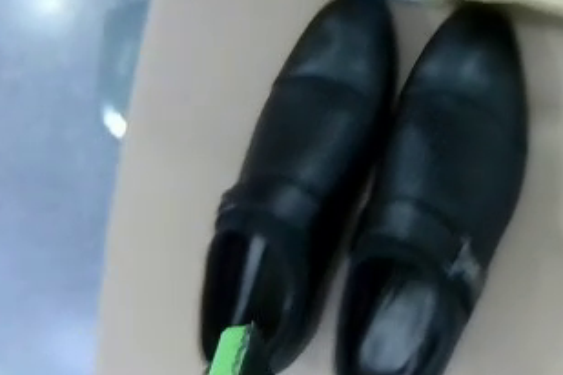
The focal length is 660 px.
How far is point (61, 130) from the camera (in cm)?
159.9
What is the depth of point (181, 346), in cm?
51.0
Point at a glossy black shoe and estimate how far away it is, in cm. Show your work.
Location: (449, 184)
Edges: (372, 194), (500, 237)
Apparent span = sqrt((500 - 372)^2 + (237 - 194)^2) = 135 px
Actual span: about 8.4 cm
Distance from the camera = focal length * actual span / apparent span = 660 * 8.4 / 135 = 41.1 cm
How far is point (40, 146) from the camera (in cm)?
162.5
